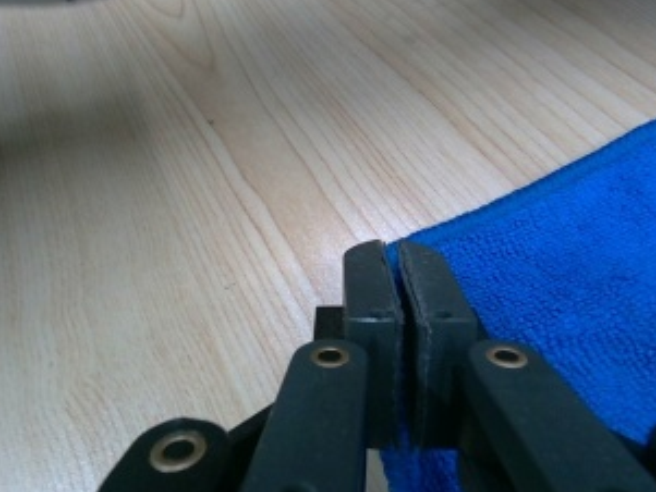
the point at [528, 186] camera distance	0.13 metres.
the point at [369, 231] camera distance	0.14 metres.
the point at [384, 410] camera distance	0.08 metres.
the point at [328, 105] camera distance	0.17 metres.
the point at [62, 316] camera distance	0.13 metres.
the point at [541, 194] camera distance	0.12 metres.
